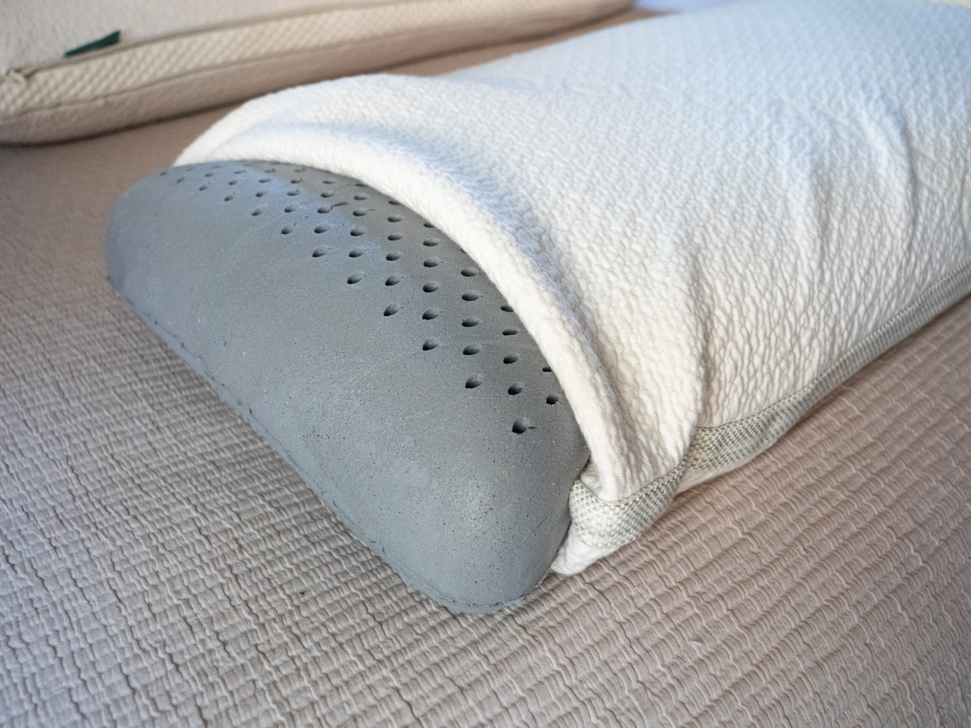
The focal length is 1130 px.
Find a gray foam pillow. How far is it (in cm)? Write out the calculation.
Location: (362, 364)
Endpoints: (156, 174), (556, 546)
Apparent span = sqrt((556 - 156)**2 + (546 - 174)**2) = 546 px
True span ~ 34.0 cm
Distance from the camera = focal length * true span / apparent span = 1130 * 34.0 / 546 = 70.4 cm
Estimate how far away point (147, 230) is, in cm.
83.1
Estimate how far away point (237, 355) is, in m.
0.741
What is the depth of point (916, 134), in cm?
88.5
